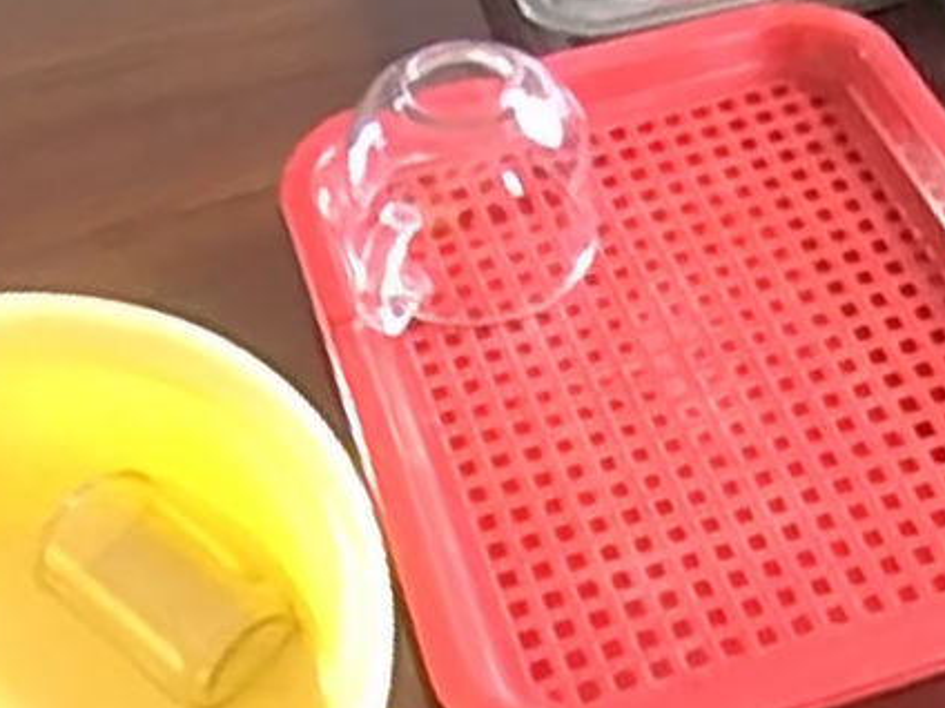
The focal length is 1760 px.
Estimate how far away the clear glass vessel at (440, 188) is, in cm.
70.1
